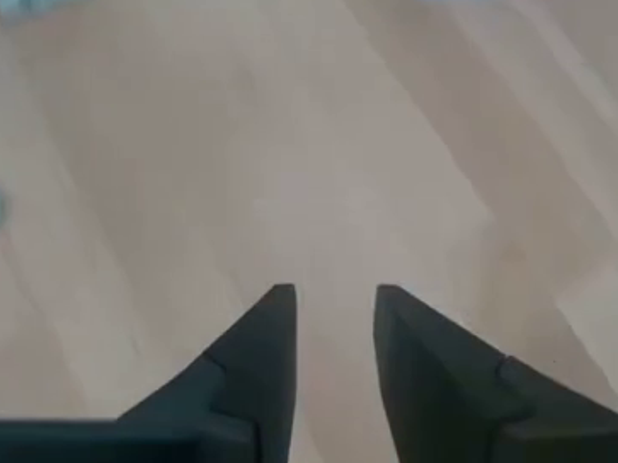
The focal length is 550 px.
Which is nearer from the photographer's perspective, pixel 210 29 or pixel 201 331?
pixel 201 331

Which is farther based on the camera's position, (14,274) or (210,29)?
(210,29)

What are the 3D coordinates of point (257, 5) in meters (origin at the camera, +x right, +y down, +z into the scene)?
(-0.031, -0.134, 0.326)

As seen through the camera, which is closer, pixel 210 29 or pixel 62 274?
pixel 62 274

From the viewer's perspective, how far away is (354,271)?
0.950ft

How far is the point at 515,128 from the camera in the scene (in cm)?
30.6

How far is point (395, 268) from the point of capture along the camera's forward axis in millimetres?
290

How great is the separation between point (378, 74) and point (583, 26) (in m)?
0.119

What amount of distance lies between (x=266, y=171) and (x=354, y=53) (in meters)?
0.086

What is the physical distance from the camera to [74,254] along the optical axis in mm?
294

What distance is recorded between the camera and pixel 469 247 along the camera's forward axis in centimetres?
29.2

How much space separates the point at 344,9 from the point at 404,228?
13.5 centimetres

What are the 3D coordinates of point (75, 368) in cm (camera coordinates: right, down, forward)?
(-12.2, 7.1, 28.1)

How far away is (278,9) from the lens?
32.5 centimetres

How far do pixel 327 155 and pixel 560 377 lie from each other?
0.534 ft

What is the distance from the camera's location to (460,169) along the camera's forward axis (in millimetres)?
301

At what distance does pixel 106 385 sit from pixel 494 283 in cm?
20.6

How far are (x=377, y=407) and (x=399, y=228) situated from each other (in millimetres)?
92

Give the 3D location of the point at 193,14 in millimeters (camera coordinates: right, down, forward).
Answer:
(-69, -129, 325)

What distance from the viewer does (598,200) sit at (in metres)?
0.296

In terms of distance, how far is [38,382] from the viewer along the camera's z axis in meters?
0.279
